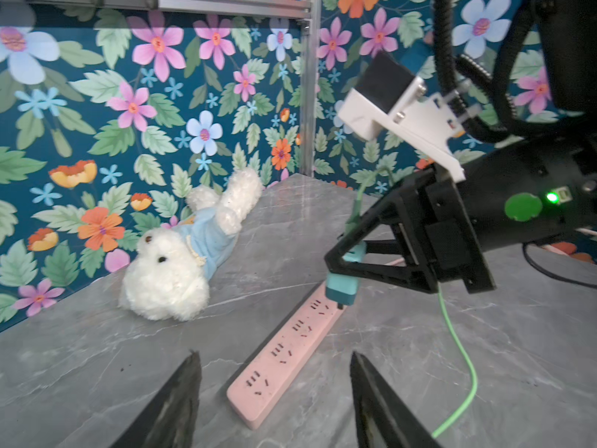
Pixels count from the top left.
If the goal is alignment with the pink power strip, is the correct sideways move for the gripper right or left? Left
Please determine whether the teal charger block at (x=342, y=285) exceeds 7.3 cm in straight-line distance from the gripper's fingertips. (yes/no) Yes
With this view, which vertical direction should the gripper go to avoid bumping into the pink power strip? Up
